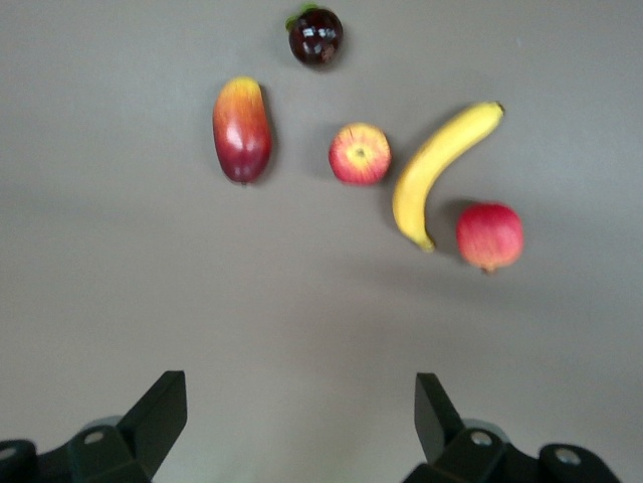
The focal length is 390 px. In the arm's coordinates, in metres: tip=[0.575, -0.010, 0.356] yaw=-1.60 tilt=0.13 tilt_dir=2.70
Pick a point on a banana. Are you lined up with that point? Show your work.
Banana: at (439, 166)
Where the gripper would land: (331, 235)
Gap right in the picture ≈ 0.129 m
Gap up in the picture ≈ 0.089 m
Picture right, in the arm's axes = (cos(yaw), sin(yaw)) = (cos(-1.60), sin(-1.60)) = (-0.029, -1.000)
Picture up, in the arm's axes = (-sin(yaw), cos(yaw)) = (1.000, -0.029)
Move = gap right · picture right + gap up · picture up = 0.129 · (-0.029, -1.000) + 0.089 · (1.000, -0.029) = (0.085, -0.132) m
Target = tip + move = (0.575, -0.010) + (0.085, -0.132) = (0.660, -0.142) m
Distance to move = √(0.085² + (-0.132)²) = 0.157 m
Lined up (within 0.02 m)? 0.157 ≥ 0.02, so no
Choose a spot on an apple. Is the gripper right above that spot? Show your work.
Apple: at (361, 153)
Where the gripper would land: (331, 235)
Gap right in the picture ≈ 0.037 m
Gap up in the picture ≈ 0.105 m
Picture right, in the arm's axes = (cos(yaw), sin(yaw)) = (cos(-1.60), sin(-1.60)) = (-0.029, -1.000)
Picture up, in the arm's axes = (-sin(yaw), cos(yaw)) = (1.000, -0.029)
Move = gap right · picture right + gap up · picture up = 0.037 · (-0.029, -1.000) + 0.105 · (1.000, -0.029) = (0.104, -0.040) m
Target = tip + move = (0.575, -0.010) + (0.104, -0.040) = (0.679, -0.050) m
Distance to move = √(0.104² + (-0.040)²) = 0.111 m
Lined up (within 0.02 m)? 0.111 ≥ 0.02, so no
